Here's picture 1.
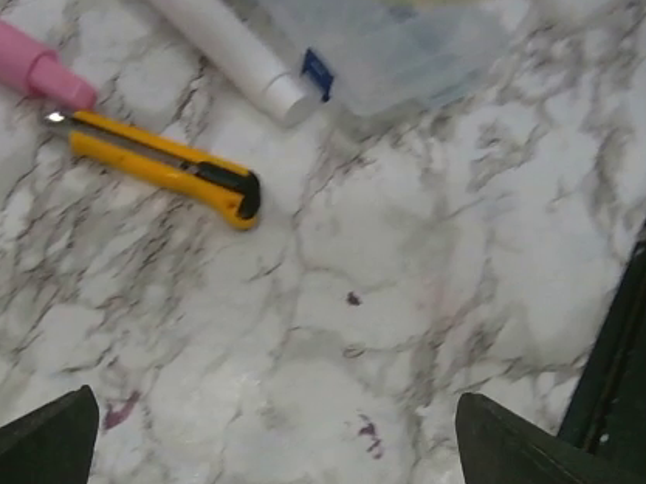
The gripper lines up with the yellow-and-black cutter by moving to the left.
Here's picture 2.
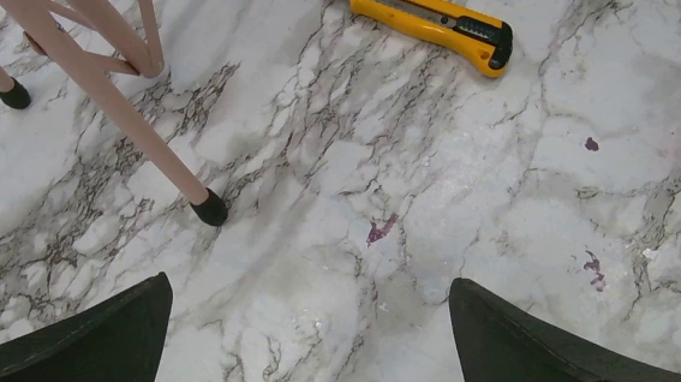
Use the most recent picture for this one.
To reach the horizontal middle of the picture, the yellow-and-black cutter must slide left.
